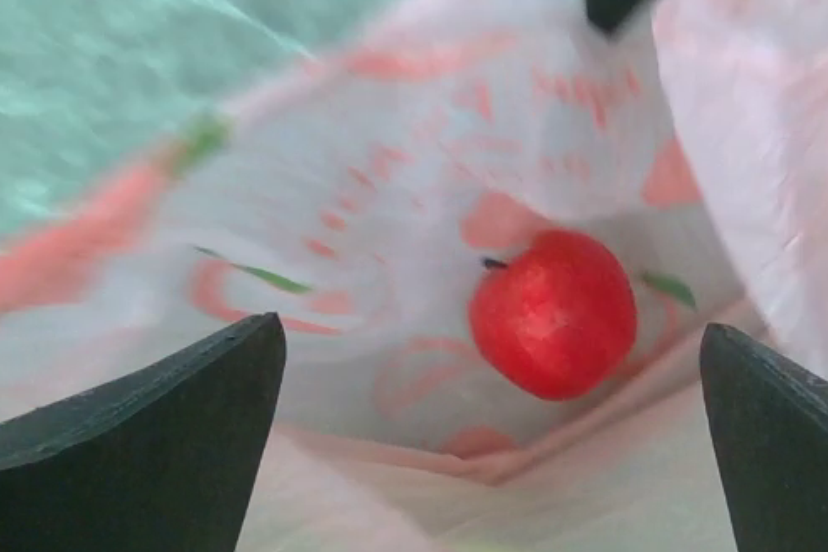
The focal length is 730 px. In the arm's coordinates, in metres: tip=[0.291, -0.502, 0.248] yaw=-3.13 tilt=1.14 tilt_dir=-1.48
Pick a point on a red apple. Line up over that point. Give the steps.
Red apple: pixel (555, 301)
Where the gripper would land: (578, 394)
Offset right in the picture ≈ -0.009 m
Offset up in the picture ≈ 0.040 m
Picture right, in the arm's axes = (cos(yaw), sin(yaw)) = (cos(-3.13), sin(-3.13)) = (-1.000, -0.012)
Picture up, in the arm's axes = (-sin(yaw), cos(yaw)) = (0.012, -1.000)
Move = offset right × picture right + offset up × picture up = -0.009 × (-1.000, -0.012) + 0.040 × (0.012, -1.000) = (0.009, -0.040) m
Target = tip + move = (0.291, -0.502) + (0.009, -0.040) = (0.300, -0.542) m
Length of the move = √(0.009² + (-0.040)²) = 0.041 m
Lined up before the move (within 0.02 m)? 0.041 ≥ 0.02, so no
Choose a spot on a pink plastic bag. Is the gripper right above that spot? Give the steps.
Pink plastic bag: pixel (484, 128)
Where the gripper would land: (578, 394)
Offset right in the picture ≈ -0.053 m
Offset up in the picture ≈ 0.147 m
Picture right, in the arm's axes = (cos(yaw), sin(yaw)) = (cos(-3.13), sin(-3.13)) = (-1.000, -0.012)
Picture up, in the arm's axes = (-sin(yaw), cos(yaw)) = (0.012, -1.000)
Move = offset right × picture right + offset up × picture up = -0.053 × (-1.000, -0.012) + 0.147 × (0.012, -1.000) = (0.055, -0.146) m
Target = tip + move = (0.291, -0.502) + (0.055, -0.146) = (0.346, -0.648) m
Length of the move = √(0.055² + (-0.146)²) = 0.156 m
Lined up (within 0.02 m)? 0.156 ≥ 0.02, so no
